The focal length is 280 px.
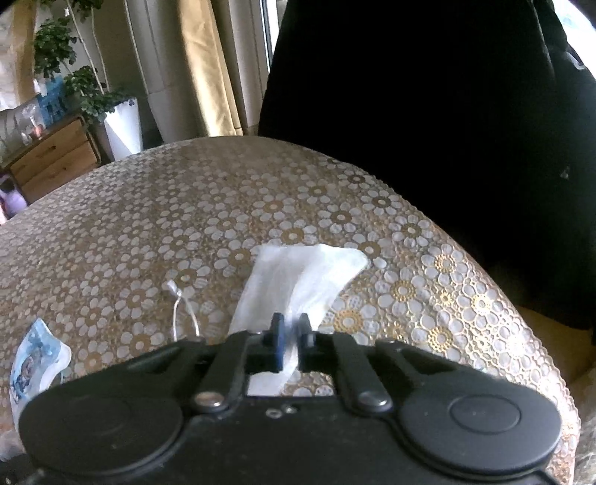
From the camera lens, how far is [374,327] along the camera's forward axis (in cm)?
17.0

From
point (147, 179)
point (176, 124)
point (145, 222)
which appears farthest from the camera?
point (176, 124)

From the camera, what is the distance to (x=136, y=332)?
180mm

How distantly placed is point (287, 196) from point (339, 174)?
6.7 centimetres

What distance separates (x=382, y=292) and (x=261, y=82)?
1357mm

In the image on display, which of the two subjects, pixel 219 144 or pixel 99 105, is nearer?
pixel 219 144

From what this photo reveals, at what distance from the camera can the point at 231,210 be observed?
0.863 feet

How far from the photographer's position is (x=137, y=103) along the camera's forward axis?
1.211 m

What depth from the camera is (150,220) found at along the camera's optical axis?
268mm

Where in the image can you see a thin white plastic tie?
(178, 293)

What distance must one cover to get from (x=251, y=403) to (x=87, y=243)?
308 mm

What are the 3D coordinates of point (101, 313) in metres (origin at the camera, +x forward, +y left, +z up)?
(0.193, 0.165, -0.051)

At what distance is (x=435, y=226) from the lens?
8.84 inches

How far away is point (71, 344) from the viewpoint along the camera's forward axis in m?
0.172

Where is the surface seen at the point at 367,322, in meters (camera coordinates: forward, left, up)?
(0.173, -0.048, -0.044)

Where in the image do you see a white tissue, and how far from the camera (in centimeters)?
(301, 276), 15.9 centimeters

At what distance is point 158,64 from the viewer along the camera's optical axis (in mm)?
1048

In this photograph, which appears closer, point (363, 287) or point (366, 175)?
point (363, 287)

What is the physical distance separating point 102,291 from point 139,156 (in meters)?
0.281
